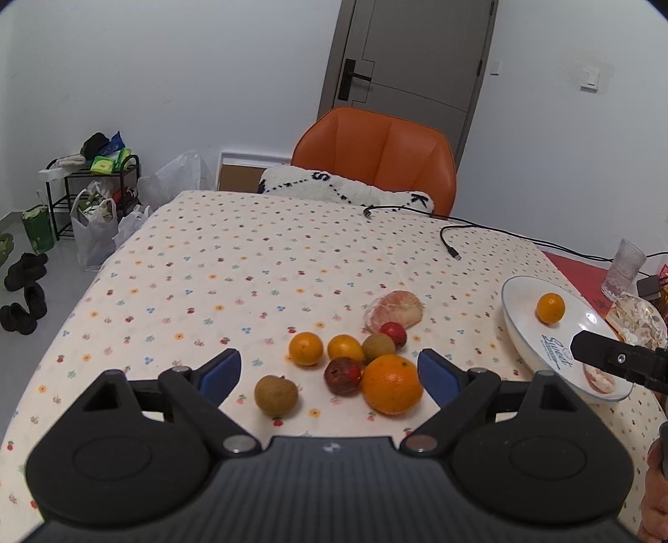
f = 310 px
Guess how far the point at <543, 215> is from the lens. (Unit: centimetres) Approx. 106 centimetres.
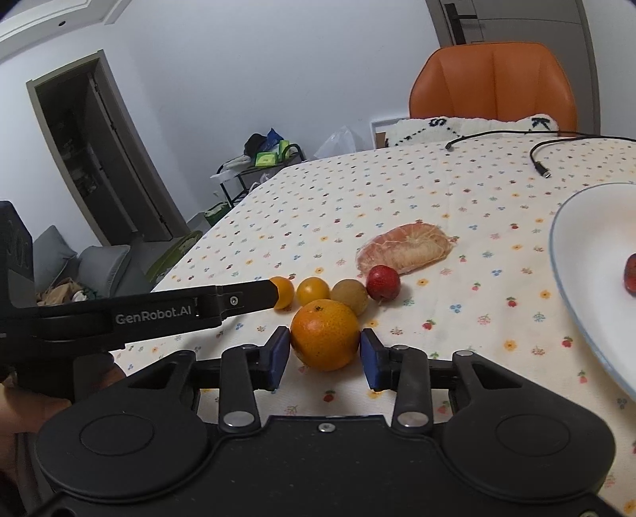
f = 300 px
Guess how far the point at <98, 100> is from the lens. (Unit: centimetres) Approx. 176 centimetres.
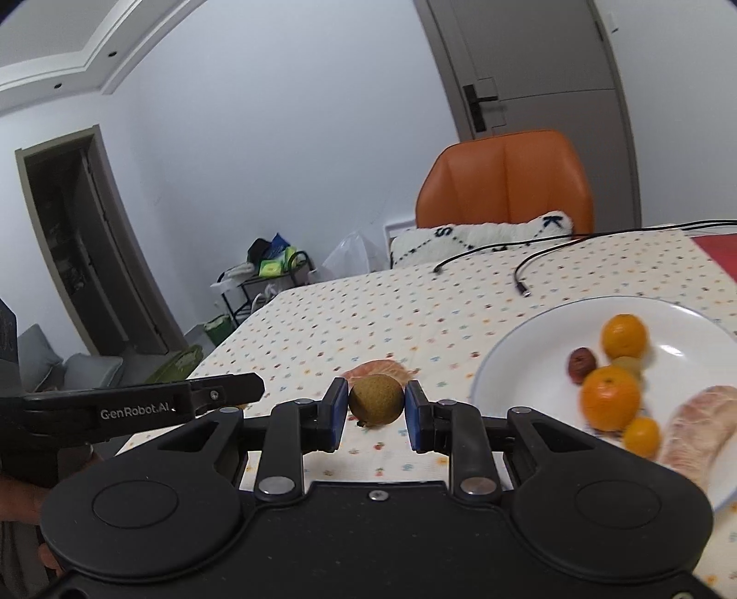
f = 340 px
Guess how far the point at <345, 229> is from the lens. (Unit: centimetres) Approx. 190 centimetres.
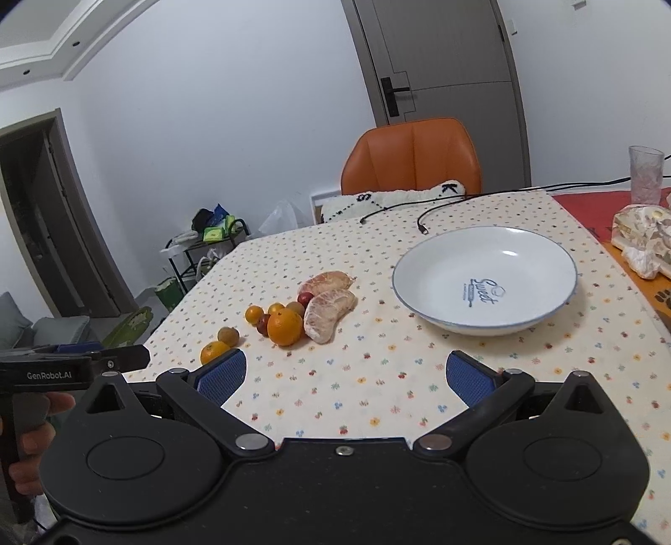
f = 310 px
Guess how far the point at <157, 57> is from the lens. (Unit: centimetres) Approx. 150 centimetres.
